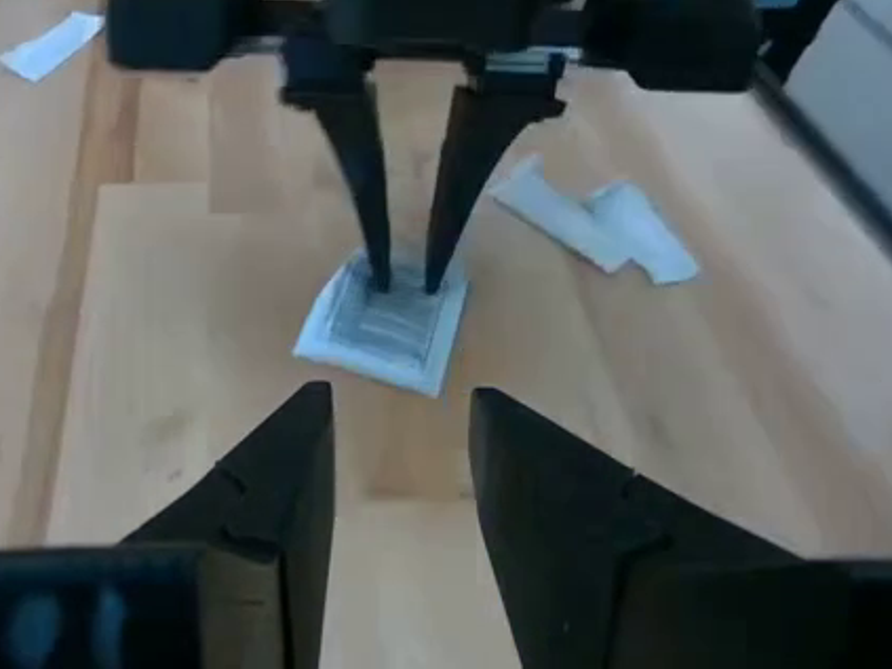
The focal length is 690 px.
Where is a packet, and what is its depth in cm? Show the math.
Pixel: (384, 323)
Edges: (320, 293), (456, 331)
Size in pixels = sqrt((456 - 320)^2 + (331 - 293)^2) = 141 px
Physical size: about 5.0 cm
Distance from the camera = focal length * physical size / size in pixels = 690 * 5.0 / 141 = 24.5 cm
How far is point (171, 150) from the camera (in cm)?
29.0
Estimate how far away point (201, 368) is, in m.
0.22
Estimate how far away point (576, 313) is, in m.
0.25
